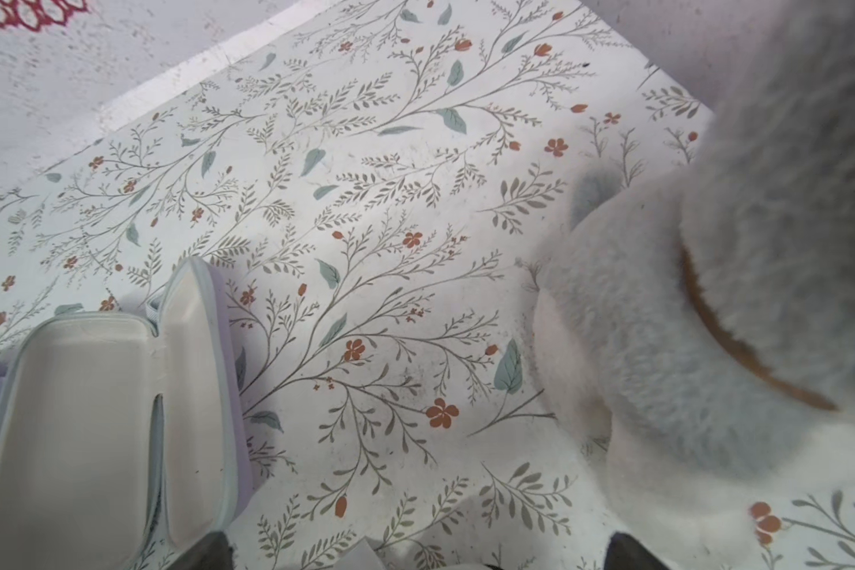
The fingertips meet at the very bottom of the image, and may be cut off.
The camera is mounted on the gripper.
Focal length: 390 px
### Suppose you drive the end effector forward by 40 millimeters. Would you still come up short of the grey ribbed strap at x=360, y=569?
yes

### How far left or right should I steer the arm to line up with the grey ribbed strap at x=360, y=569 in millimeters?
33 left

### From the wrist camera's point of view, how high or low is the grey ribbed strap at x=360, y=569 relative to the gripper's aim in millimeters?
115 down

